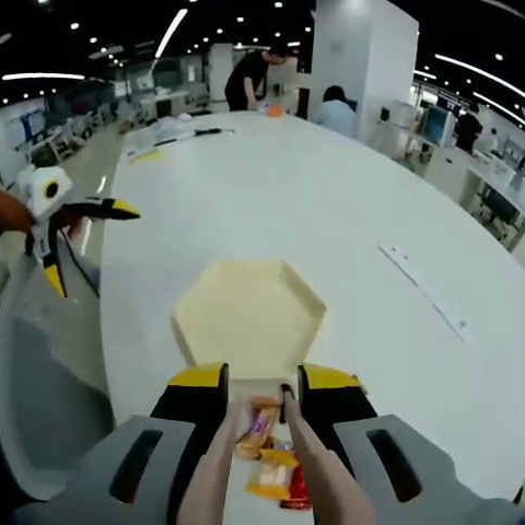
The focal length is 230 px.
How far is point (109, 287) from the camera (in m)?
0.38
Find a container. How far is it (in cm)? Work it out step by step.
Position in the image: (248, 317)
Opposite edges: (185, 294), (313, 340)
Size in pixels = sqrt((313 - 185)^2 + (340 - 294)^2) = 136 px
Physical size ≈ 20.1 cm
Depth = focal length * physical size / size in pixels = 230 * 20.1 / 136 = 34.0 cm
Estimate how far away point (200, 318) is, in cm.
34.0
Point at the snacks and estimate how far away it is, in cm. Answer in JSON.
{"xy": [267, 454], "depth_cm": 20.1}
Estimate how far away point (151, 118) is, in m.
3.96
